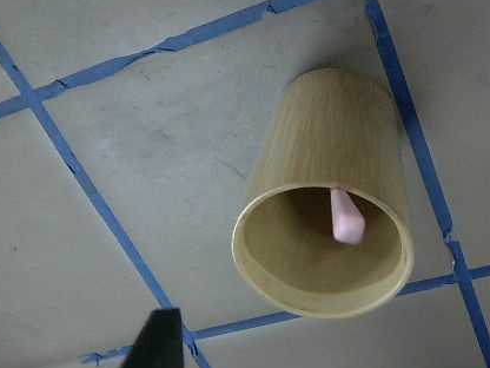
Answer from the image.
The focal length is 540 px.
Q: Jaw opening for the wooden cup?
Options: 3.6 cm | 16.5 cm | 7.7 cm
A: 7.7 cm
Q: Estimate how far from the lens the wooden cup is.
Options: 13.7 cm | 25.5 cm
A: 25.5 cm
